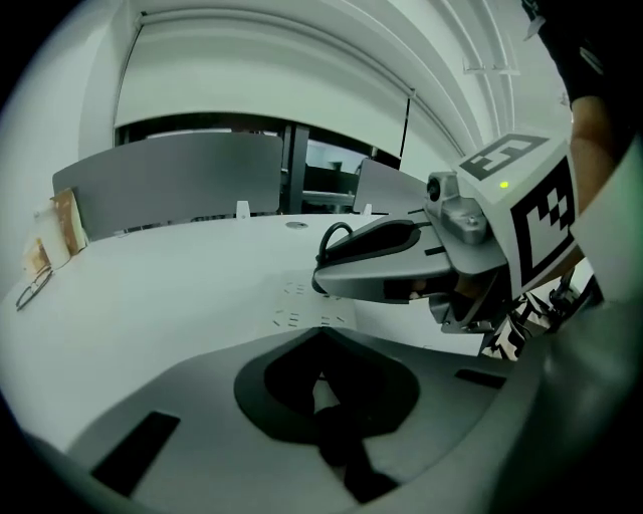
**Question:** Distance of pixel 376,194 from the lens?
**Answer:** roughly 679 mm

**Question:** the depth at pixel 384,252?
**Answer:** roughly 103 mm

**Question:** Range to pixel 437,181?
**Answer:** roughly 88 mm

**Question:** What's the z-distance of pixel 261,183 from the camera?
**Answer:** roughly 426 mm

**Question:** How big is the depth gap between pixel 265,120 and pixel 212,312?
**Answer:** roughly 423 mm

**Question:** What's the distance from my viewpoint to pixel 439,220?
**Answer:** roughly 93 mm

